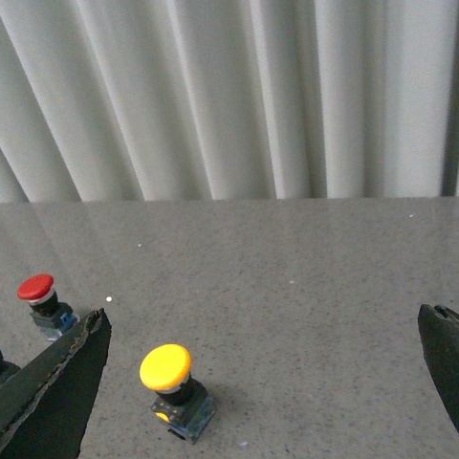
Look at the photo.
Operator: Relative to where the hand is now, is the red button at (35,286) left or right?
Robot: left
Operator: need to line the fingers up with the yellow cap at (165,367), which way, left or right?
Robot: left
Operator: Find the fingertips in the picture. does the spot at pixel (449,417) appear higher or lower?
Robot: lower
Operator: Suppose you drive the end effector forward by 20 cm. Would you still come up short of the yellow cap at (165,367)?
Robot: no
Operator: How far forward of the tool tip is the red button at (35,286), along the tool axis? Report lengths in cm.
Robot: 24.6 cm
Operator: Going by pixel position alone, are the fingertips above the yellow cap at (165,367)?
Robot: yes
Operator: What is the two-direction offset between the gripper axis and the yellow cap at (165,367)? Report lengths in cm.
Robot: 4.7 cm to the left, 14.9 cm down
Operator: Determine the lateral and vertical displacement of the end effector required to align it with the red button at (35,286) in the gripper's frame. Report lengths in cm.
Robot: 20.6 cm to the left, 18.1 cm down
